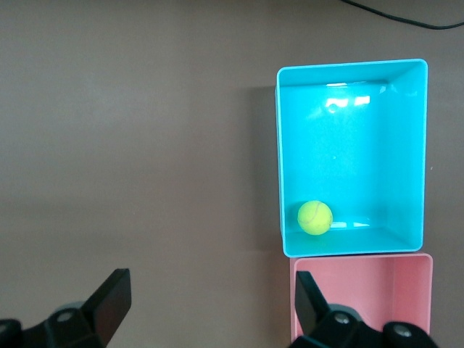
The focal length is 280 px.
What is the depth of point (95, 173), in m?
0.58
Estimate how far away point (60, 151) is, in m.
0.57
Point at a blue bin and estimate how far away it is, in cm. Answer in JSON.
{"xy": [351, 119], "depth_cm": 55.4}
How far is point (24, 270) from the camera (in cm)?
60.5
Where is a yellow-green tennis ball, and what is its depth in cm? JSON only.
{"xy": [315, 214], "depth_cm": 52.5}
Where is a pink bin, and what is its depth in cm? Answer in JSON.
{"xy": [387, 288], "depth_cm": 59.3}
